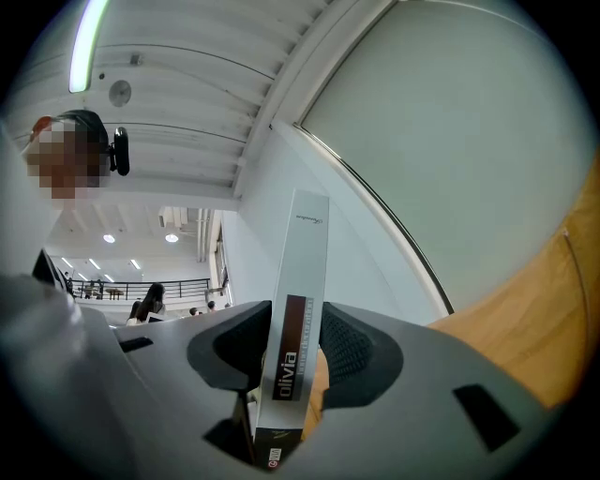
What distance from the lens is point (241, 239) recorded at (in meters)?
1.75

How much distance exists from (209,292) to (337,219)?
17.031 ft

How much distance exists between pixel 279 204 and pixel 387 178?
725 mm

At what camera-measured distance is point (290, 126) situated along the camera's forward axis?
1023 mm

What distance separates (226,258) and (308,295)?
9.079 ft

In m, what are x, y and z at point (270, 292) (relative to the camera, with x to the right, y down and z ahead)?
(-0.215, 0.487, 1.117)

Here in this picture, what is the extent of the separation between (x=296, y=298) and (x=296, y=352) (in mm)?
39

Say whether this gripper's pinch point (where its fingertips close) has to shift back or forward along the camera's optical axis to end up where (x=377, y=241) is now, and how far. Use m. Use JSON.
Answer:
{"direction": "forward", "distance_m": 0.357}

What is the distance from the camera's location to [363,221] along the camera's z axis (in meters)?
0.51

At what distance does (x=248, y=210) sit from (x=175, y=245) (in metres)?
6.25

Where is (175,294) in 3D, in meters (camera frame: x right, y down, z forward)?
(-4.743, 2.382, 4.319)

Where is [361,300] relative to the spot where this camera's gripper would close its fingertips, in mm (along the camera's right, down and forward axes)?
(274, 218, 412)

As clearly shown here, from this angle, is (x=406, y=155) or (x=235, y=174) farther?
(x=235, y=174)

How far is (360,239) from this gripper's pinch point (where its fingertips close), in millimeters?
509

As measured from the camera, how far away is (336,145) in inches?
32.83

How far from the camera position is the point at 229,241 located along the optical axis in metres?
2.30

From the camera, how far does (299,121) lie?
1.14 metres

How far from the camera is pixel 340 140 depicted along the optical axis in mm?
801

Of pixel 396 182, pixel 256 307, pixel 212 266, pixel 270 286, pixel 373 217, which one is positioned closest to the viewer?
pixel 256 307

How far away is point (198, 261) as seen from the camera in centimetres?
555.7

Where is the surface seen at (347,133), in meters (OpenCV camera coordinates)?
(0.325, -0.643, 0.759)

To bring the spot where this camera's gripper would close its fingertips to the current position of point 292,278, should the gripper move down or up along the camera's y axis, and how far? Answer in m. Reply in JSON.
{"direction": "up", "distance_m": 0.021}

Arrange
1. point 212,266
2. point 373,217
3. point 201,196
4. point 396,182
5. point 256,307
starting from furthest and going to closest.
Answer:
point 212,266
point 201,196
point 396,182
point 373,217
point 256,307

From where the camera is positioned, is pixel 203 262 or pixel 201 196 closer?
pixel 201 196

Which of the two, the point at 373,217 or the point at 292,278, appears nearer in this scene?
the point at 292,278

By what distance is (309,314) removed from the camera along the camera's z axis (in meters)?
0.09

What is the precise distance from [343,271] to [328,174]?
1.515ft
